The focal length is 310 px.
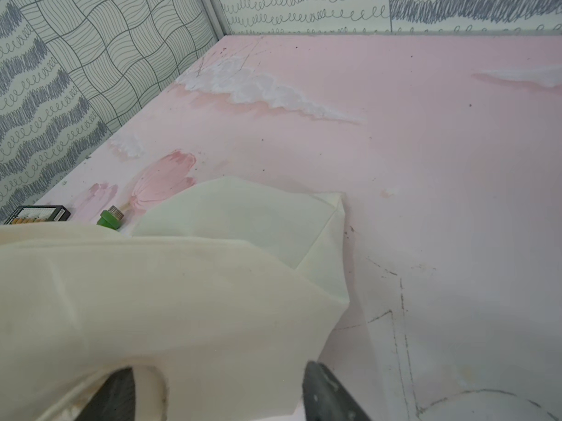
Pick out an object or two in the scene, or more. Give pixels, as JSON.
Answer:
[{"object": "small black board", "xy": [39, 214]}]

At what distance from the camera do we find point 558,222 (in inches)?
9.54

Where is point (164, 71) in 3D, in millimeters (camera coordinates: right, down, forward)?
(-264, -292, 653)

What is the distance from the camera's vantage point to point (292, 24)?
0.58 metres

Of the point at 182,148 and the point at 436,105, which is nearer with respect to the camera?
the point at 436,105

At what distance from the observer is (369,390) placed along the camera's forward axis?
0.677ft

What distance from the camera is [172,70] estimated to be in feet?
2.19

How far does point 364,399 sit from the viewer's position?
0.20 m

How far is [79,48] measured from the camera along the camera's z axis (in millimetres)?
513

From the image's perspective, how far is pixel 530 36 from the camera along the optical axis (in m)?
0.36

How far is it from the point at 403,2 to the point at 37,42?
57.9 centimetres

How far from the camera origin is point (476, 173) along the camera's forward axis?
28.2cm

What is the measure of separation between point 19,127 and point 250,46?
0.46 m

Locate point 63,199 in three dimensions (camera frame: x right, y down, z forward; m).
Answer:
(-0.376, -0.018, 0.469)

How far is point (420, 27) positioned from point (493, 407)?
1.396 ft

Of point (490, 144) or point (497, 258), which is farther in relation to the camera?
point (490, 144)

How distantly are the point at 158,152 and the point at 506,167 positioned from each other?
0.41 metres

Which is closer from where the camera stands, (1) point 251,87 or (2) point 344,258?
(2) point 344,258
